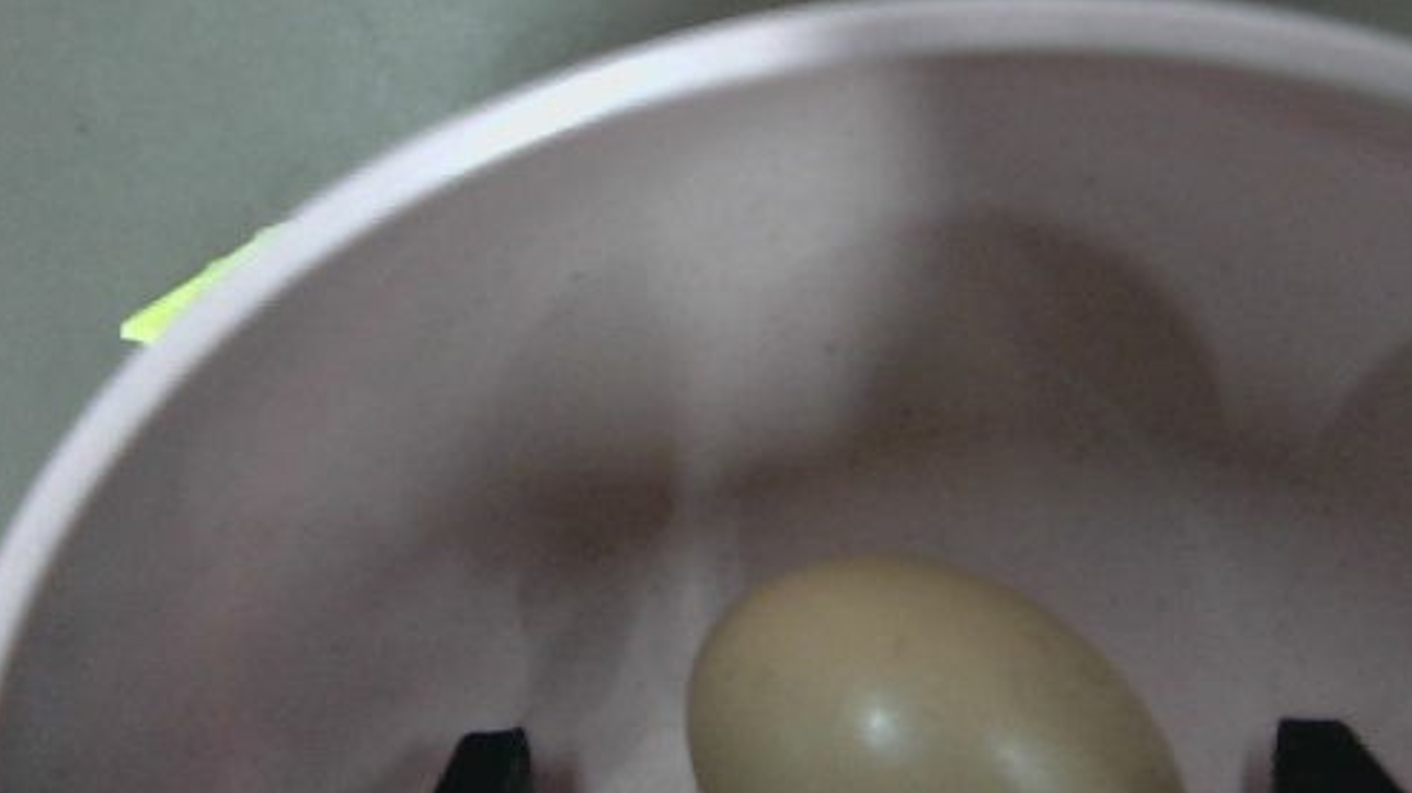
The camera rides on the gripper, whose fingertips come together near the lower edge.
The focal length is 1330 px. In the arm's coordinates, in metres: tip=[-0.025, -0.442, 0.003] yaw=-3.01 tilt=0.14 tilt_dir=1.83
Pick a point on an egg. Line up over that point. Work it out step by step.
Egg: pixel (940, 785)
Spot straight below the gripper: (895, 773)
Error right in the image ~ 0.002 m
Error up in the image ~ 0.017 m
Image right, in the arm's axes = (cos(yaw), sin(yaw)) = (cos(-3.01), sin(-3.01)) = (-0.991, -0.131)
Image up, in the arm's axes = (-sin(yaw), cos(yaw)) = (0.131, -0.991)
Move = error right * image right + error up * image up = 0.002 * (-0.991, -0.131) + 0.017 * (0.131, -0.991) = (0.000, -0.017) m
Goal = tip + move = (-0.025, -0.442) + (0.000, -0.017) = (-0.025, -0.459) m
Distance to move = sqrt(0.000**2 + (-0.017)**2) = 0.017 m
Already lined up (within 0.02 m)? 0.017 < 0.02, so yes
